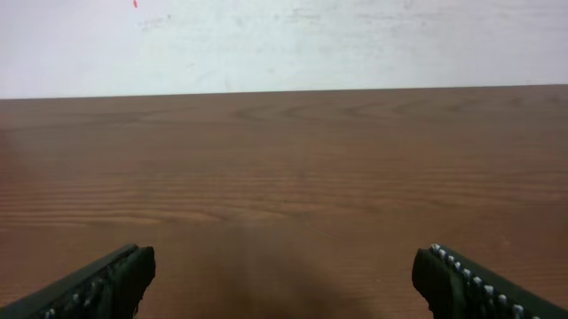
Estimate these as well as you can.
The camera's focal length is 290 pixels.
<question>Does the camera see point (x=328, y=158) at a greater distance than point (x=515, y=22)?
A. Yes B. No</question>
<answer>B</answer>
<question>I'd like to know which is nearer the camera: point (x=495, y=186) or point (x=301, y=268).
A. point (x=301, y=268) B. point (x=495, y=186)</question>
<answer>A</answer>
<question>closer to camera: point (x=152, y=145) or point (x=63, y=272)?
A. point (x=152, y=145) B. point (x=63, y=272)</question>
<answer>B</answer>
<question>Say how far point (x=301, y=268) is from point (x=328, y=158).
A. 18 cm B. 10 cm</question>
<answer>A</answer>
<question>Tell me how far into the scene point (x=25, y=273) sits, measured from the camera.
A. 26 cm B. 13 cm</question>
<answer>A</answer>
